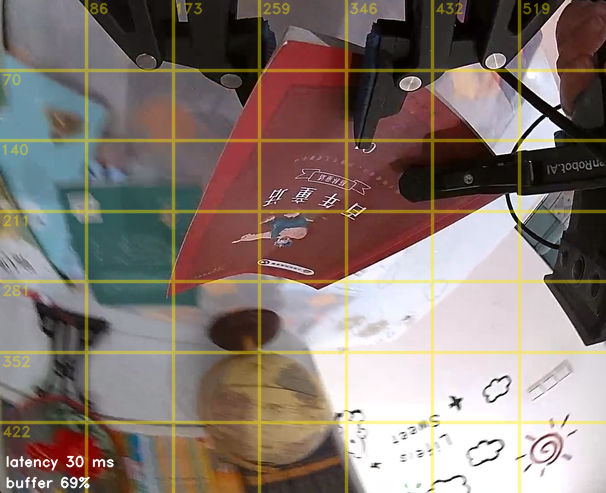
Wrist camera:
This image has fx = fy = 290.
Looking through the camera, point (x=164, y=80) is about 182 millimeters away.
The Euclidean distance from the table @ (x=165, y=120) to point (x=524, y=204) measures 702 millimeters.
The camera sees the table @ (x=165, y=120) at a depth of 207 millimeters.
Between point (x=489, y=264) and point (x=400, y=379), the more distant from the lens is point (x=400, y=379).
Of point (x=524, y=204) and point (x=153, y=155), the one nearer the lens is point (x=153, y=155).
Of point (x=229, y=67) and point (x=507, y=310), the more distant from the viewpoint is point (x=507, y=310).
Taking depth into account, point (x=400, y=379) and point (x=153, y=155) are 1838 millimeters apart.
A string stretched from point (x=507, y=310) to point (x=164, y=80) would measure 1583 millimeters.
